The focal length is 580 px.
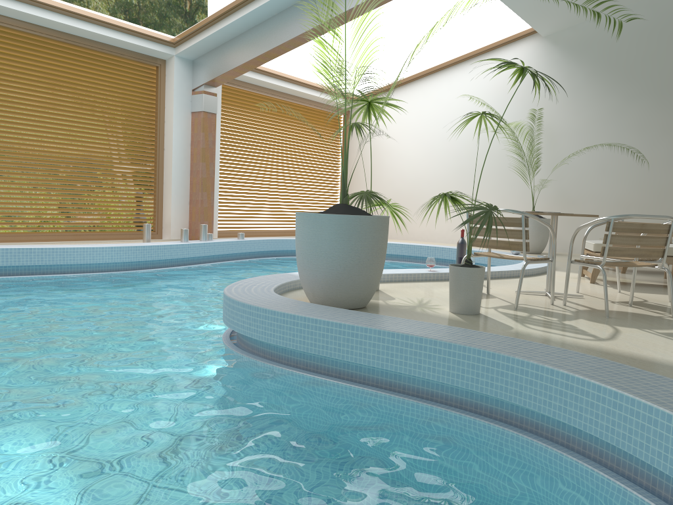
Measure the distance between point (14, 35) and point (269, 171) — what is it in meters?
5.42

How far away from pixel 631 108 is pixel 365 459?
10.3 meters

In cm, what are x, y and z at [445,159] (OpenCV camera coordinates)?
(235, -201, 1261)

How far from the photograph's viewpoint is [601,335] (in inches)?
137

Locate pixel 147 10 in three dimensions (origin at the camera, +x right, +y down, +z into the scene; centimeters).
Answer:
(-623, -799, 1923)

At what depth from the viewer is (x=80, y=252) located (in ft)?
23.0

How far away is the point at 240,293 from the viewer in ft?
13.0

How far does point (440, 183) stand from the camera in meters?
12.7

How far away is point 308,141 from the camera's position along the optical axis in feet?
43.6

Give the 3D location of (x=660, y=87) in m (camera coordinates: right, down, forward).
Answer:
(5.64, -2.86, 10.14)

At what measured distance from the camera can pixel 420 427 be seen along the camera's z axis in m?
2.57

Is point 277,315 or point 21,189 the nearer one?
point 277,315

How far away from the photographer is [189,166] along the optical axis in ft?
32.9

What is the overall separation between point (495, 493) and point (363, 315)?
1467 mm

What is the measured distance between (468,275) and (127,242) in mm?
6611

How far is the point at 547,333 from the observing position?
3.47 meters

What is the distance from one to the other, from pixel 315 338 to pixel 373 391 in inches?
17.5

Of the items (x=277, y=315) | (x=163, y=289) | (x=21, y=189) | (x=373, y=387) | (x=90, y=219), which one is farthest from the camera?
(x=90, y=219)

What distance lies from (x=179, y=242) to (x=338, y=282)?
198 inches

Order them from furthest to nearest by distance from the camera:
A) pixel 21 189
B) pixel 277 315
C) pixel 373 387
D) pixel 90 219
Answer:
1. pixel 90 219
2. pixel 21 189
3. pixel 277 315
4. pixel 373 387

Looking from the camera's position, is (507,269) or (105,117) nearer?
(507,269)

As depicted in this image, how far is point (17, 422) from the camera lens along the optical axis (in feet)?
7.97
